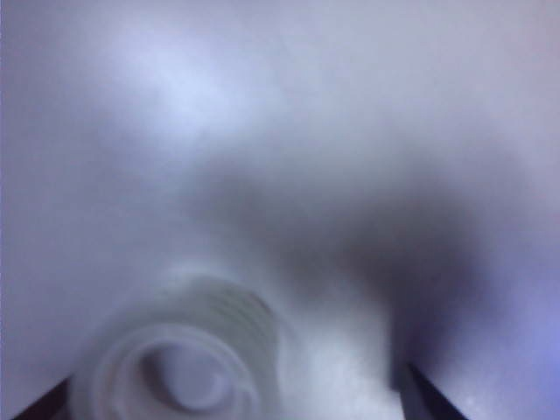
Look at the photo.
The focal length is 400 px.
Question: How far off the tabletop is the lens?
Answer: 99 millimeters

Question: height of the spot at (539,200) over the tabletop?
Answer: 0 millimeters

